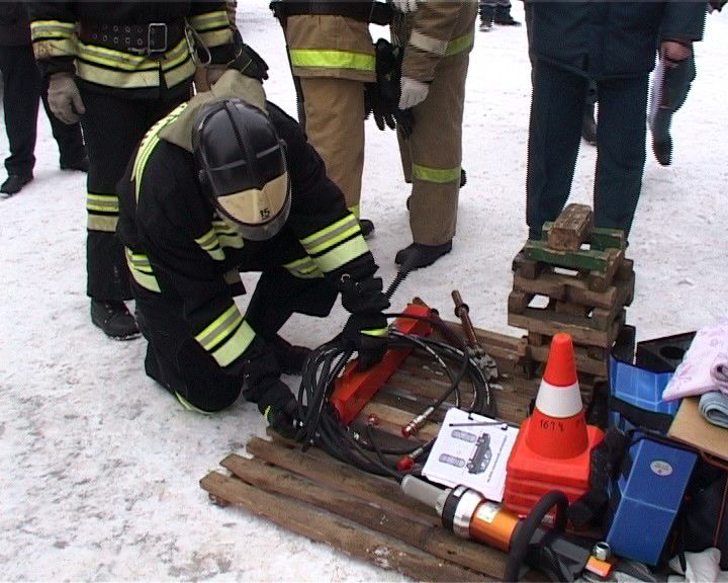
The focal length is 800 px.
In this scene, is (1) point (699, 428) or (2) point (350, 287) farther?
(2) point (350, 287)

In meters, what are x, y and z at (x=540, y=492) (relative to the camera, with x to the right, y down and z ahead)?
(0.50, 0.57, 2.29)

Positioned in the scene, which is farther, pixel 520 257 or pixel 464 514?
pixel 520 257

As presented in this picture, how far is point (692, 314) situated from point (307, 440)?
189 centimetres

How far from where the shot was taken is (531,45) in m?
3.48

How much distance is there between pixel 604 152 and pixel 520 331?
2.83 ft

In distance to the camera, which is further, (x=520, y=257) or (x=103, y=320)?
(x=103, y=320)

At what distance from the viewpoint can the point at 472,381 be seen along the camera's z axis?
306 cm

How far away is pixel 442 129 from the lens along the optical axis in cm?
399

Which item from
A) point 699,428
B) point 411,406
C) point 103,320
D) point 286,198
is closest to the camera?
point 699,428

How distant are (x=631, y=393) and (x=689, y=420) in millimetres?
319

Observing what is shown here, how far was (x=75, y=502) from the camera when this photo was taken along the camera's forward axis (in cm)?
267

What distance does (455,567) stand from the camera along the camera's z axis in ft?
7.43

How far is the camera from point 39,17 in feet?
10.5

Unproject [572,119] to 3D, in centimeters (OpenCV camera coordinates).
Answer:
(91, -75, 352)

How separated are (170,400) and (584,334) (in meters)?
1.62

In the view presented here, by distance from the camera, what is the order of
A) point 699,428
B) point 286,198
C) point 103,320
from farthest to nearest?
1. point 103,320
2. point 286,198
3. point 699,428

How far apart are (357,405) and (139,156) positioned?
46.9 inches

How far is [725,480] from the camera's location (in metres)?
2.08

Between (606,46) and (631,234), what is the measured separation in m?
1.43

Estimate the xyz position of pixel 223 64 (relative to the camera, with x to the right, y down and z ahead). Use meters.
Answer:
(-0.66, -1.06, 3.76)

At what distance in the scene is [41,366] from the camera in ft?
11.3

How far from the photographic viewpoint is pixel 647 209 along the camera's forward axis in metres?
4.64
